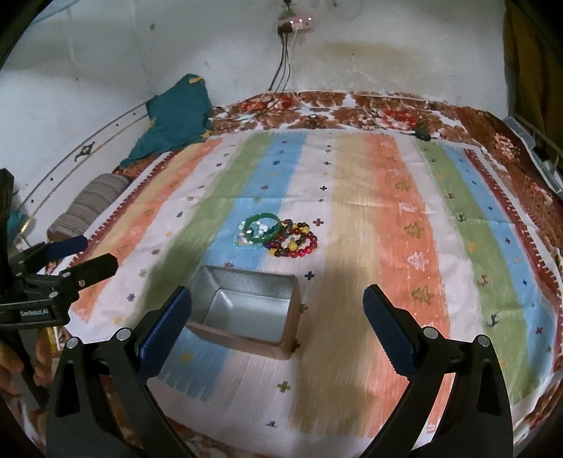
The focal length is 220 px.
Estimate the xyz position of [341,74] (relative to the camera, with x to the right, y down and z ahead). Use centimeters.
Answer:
(27.9, -72.1, 78.5)

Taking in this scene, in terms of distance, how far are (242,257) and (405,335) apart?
13.21 inches

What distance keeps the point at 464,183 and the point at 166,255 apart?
769 mm

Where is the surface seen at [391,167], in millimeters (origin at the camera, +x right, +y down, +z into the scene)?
(291, -165, 505)

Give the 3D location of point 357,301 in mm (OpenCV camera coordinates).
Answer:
(110, 103, 288)

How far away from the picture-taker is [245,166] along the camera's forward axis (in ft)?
1.986

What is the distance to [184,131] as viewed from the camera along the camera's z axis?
850 millimetres

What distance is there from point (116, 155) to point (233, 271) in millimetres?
1102

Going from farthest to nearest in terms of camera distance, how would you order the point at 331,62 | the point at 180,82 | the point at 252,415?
the point at 180,82, the point at 331,62, the point at 252,415

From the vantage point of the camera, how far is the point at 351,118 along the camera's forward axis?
742 mm

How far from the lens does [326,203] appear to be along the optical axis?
43.8 centimetres

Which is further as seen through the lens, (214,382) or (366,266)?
(366,266)

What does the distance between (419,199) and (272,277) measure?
0.373 m

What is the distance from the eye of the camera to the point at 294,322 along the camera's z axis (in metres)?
0.253

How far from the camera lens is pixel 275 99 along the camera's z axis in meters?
0.936

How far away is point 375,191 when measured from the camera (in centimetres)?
44.5

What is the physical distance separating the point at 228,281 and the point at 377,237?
0.263 m

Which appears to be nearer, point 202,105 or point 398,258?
point 398,258

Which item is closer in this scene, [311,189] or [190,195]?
[311,189]

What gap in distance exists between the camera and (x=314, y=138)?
66.9 centimetres

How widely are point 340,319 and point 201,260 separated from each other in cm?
26.3

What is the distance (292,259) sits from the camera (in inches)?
14.20

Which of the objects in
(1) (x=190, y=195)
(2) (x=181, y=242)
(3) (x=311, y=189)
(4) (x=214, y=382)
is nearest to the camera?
(4) (x=214, y=382)
